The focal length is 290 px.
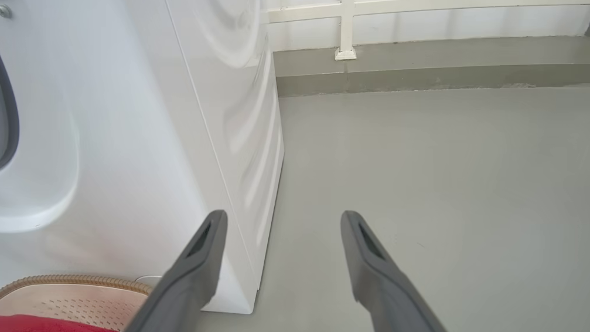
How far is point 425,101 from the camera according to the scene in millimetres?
833

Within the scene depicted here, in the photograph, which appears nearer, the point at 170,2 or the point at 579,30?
the point at 170,2

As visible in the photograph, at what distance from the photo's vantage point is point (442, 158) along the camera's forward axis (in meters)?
0.658

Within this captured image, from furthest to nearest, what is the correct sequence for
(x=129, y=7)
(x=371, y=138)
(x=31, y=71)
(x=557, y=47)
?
(x=557, y=47) → (x=371, y=138) → (x=31, y=71) → (x=129, y=7)

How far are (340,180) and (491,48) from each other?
705mm

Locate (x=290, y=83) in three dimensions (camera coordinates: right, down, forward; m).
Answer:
(-0.017, -0.256, 0.903)

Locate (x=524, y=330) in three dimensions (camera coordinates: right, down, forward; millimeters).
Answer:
(308, 221, 392)

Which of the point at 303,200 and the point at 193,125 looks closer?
the point at 193,125

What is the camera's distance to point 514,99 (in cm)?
80.5

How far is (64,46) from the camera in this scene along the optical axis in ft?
0.515

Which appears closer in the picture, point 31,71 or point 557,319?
point 31,71

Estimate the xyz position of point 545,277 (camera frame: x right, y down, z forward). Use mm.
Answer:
(376, 168, 444)

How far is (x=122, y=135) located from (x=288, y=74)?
29.71 inches

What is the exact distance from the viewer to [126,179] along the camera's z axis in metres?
0.229

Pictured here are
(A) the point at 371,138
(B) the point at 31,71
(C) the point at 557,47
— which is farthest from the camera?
(C) the point at 557,47

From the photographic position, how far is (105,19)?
14.6 cm

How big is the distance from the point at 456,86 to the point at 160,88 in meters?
0.911

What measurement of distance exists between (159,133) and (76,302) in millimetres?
343

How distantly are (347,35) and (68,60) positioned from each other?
0.865 meters

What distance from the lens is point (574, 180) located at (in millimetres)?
583

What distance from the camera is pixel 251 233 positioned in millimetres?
395

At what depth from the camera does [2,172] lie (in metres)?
0.268

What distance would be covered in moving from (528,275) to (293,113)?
62.3 centimetres
